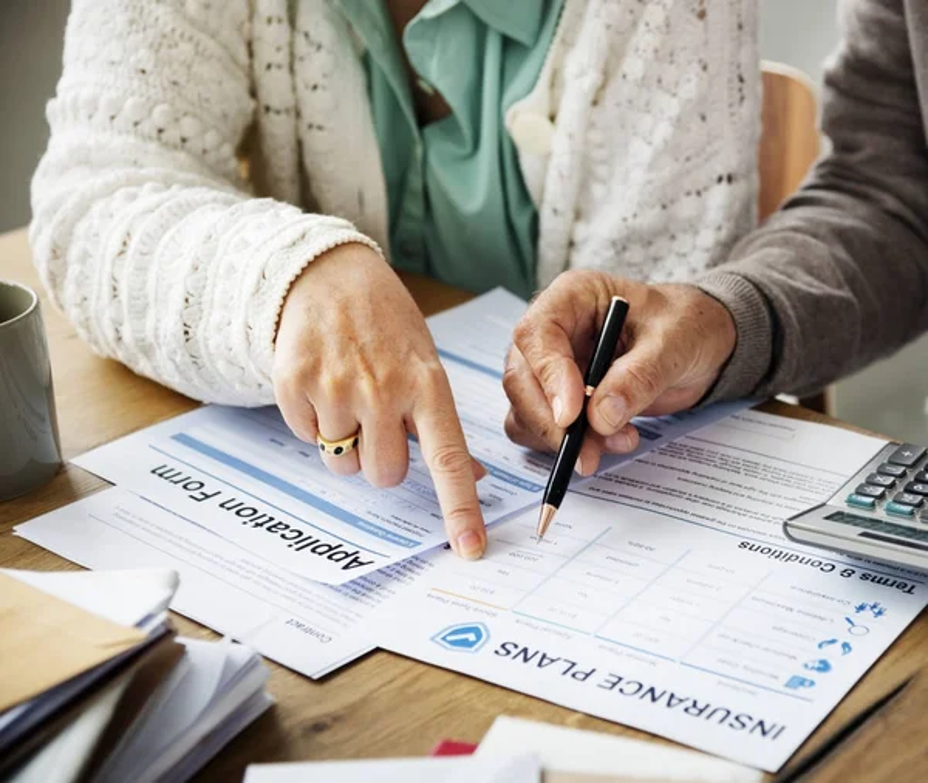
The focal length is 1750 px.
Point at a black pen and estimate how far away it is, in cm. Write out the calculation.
Location: (582, 421)
Edge pixels: (539, 539), (619, 297)
Size in the image = √((619 − 539)² + (539 − 297)²) = 255 px
Real size ≈ 12.0 cm
Depth = focal length × real size / size in the image = 1750 × 12.0 / 255 = 82.4 cm
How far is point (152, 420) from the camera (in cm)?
91.3
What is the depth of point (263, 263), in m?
0.85
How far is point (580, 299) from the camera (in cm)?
88.3
